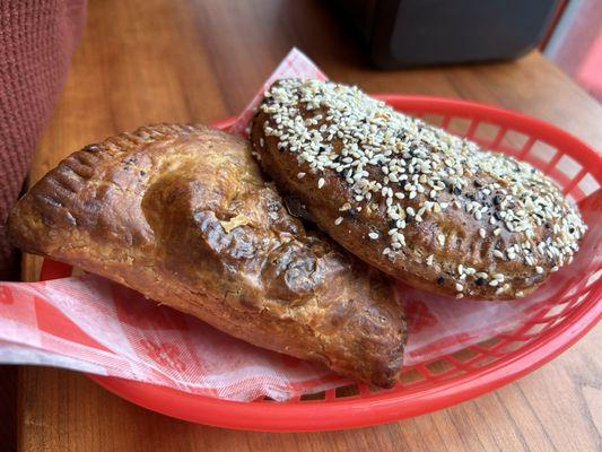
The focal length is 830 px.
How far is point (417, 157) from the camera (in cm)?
33.4
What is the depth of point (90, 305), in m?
0.319
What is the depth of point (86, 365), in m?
0.284
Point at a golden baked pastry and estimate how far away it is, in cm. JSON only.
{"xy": [215, 246], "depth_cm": 29.9}
